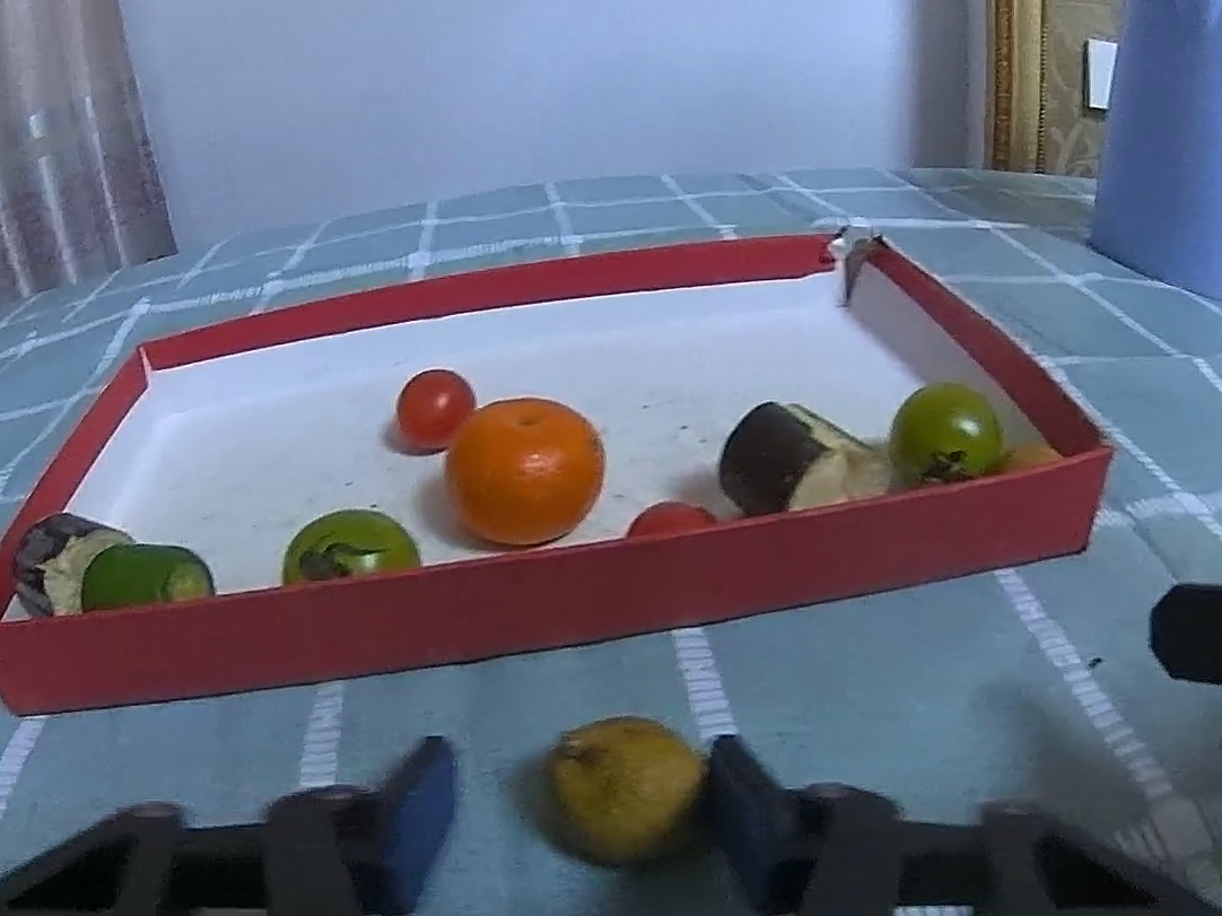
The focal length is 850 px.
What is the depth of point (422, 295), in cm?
33.5
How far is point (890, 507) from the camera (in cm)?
18.9
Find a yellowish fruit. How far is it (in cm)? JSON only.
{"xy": [626, 776], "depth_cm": 14.5}
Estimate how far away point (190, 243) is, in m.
1.19
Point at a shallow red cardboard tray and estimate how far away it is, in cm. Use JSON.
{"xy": [476, 608], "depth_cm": 19.0}
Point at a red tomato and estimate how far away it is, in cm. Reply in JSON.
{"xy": [437, 399], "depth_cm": 27.2}
